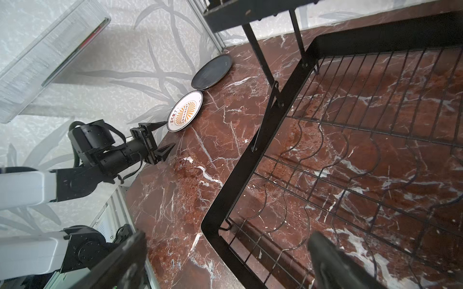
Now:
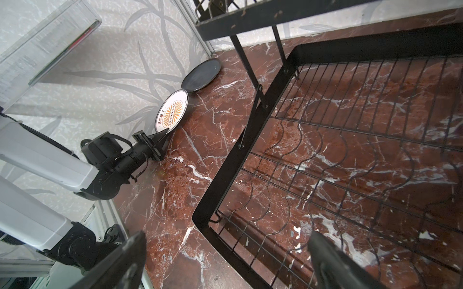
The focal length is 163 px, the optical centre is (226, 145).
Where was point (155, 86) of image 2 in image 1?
[166, 84]
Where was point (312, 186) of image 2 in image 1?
[336, 196]
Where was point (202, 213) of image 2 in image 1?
[211, 218]
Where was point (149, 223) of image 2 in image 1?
[158, 225]
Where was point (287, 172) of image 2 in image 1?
[306, 178]
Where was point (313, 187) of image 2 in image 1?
[337, 197]
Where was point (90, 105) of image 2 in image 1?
[101, 104]
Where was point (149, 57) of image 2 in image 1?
[159, 55]
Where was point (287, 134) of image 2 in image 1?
[305, 135]
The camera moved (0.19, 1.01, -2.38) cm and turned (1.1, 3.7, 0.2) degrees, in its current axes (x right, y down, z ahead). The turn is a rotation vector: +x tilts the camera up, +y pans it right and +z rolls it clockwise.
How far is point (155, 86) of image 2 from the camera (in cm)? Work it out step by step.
Match in image 1: (166, 84)
Lens distortion: small
Corrected for the turn = (166, 84) rotated by (-1.1, -3.7, -0.2) degrees = (154, 86)
Shift in x = 154 - 155 = -1 px, too small to triangulate
Depth ~ 69.0 cm
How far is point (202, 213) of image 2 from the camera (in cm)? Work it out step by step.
Match in image 1: (211, 218)
Lens distortion: small, but non-square pixels can throw off triangulation
Depth ~ 29.6 cm
